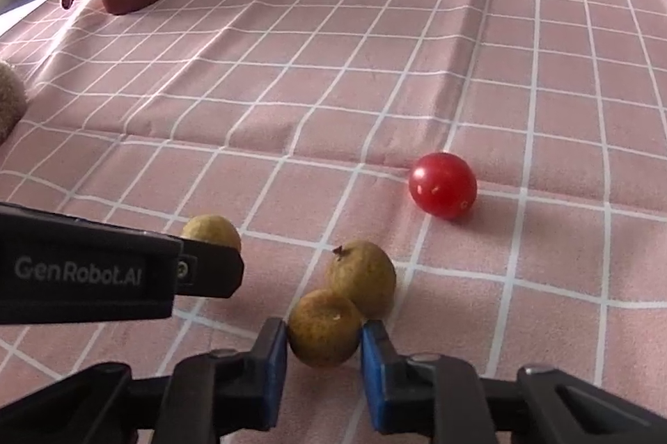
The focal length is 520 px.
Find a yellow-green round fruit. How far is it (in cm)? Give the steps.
Pixel: (324, 325)
Edge pixels: (307, 365), (340, 295)
Size in pixels = √((340 − 307)² + (365 − 295)²) = 77 px
True size ≈ 2.1 cm
Depth = focal length × true size ÷ size in pixels = 520 × 2.1 ÷ 77 = 14.2 cm
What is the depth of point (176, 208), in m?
0.24
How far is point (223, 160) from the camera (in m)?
0.26
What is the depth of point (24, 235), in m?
0.07
